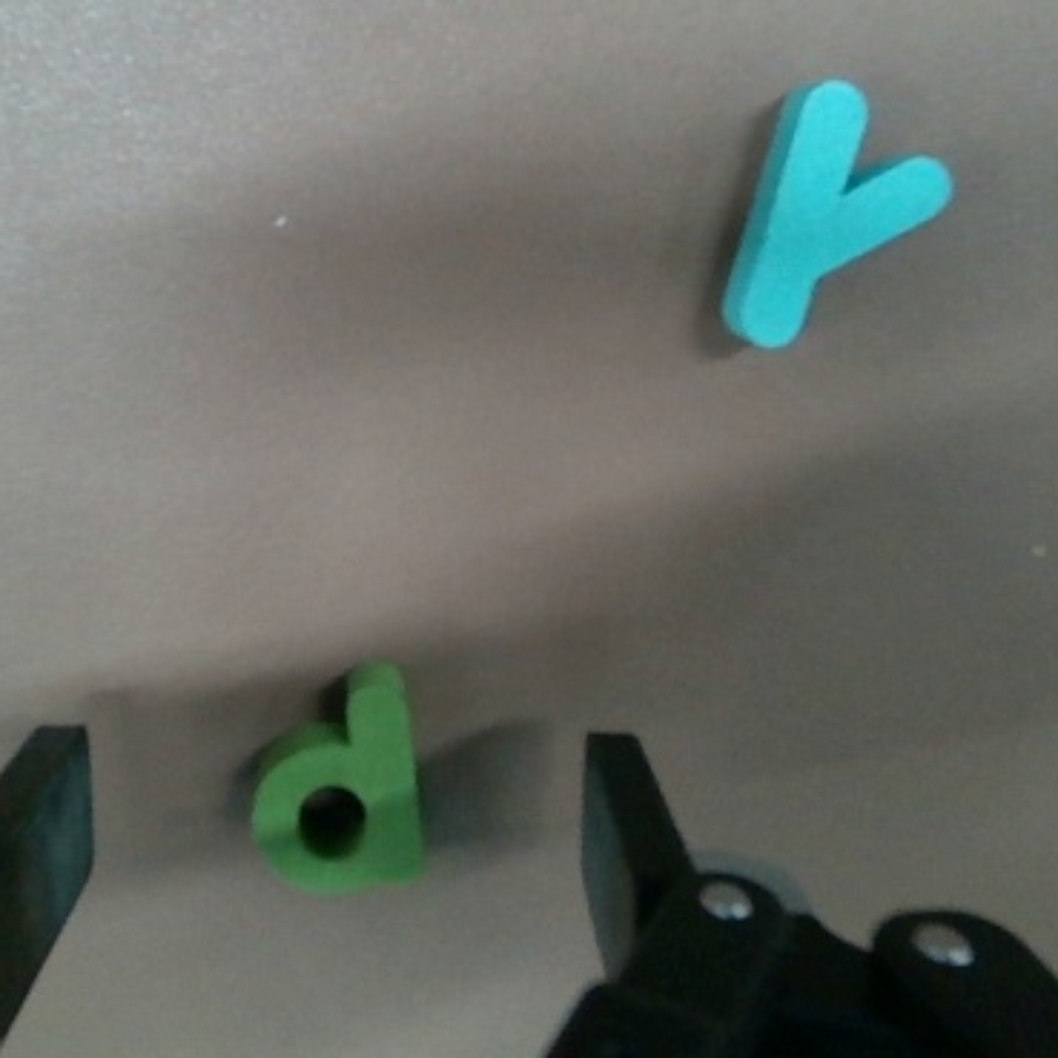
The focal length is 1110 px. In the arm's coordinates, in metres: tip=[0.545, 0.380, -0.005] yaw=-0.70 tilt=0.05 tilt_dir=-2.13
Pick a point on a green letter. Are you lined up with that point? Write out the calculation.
Green letter: pixel (342, 775)
Where the gripper would land: (344, 778)
Offset right in the picture ≈ 0.000 m
Offset up in the picture ≈ 0.003 m
Picture right, in the arm's axes = (cos(yaw), sin(yaw)) = (cos(-0.70), sin(-0.70)) = (0.765, -0.644)
Picture up, in the arm's axes = (-sin(yaw), cos(yaw)) = (0.644, 0.765)
Move = offset right × picture right + offset up × picture up = 0.000 × (0.765, -0.644) + 0.003 × (0.644, 0.765) = (0.002, 0.002) m
Goal = tip + move = (0.545, 0.380) + (0.002, 0.002) = (0.547, 0.382) m
Distance to move = √(0.002² + 0.002²) = 0.003 m
Lined up (within 0.02 m)? 0.003 < 0.02, so yes
